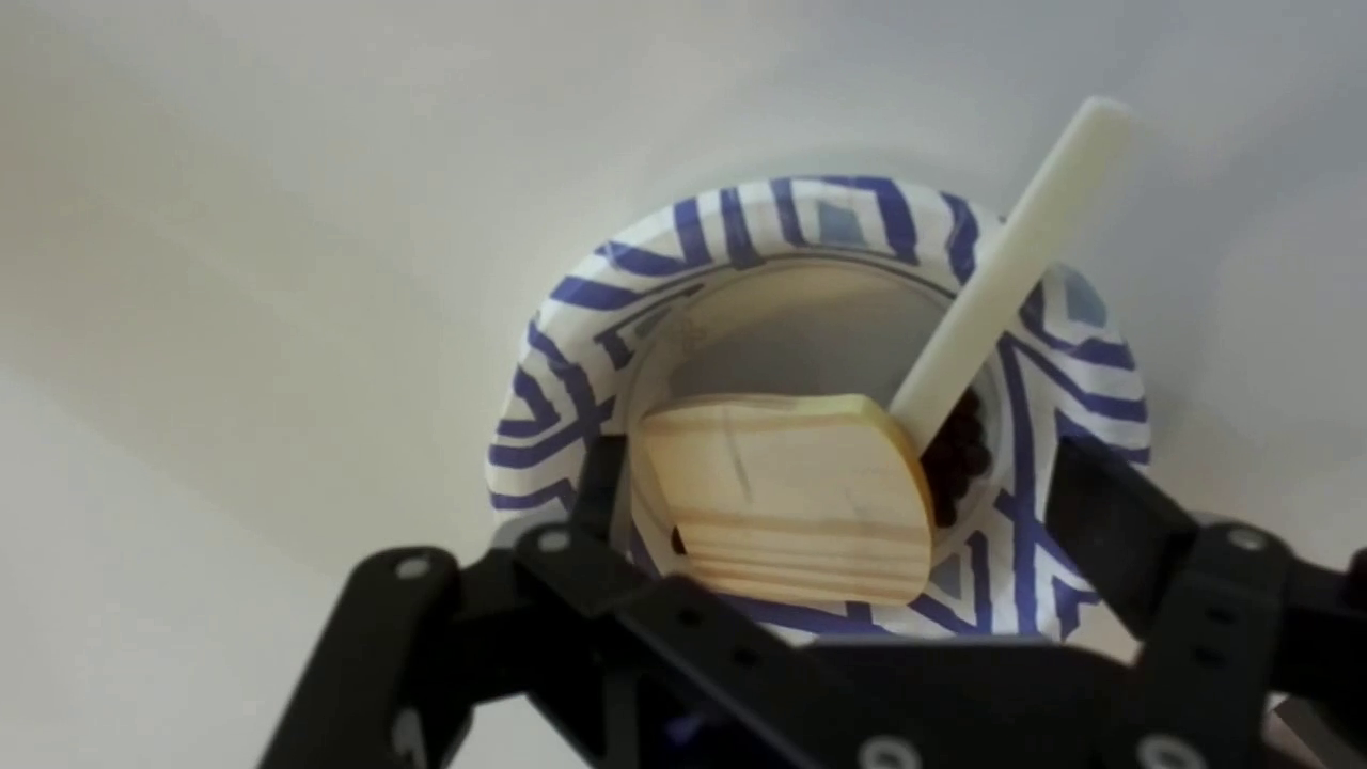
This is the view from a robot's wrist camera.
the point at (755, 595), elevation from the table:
1.5 centimetres.
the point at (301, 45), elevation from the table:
0.0 centimetres.
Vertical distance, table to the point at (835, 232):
3.4 centimetres.
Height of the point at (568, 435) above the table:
2.4 centimetres.
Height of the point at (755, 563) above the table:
1.9 centimetres.
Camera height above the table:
18.5 centimetres.
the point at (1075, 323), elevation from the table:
3.5 centimetres.
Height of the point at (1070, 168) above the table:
4.6 centimetres.
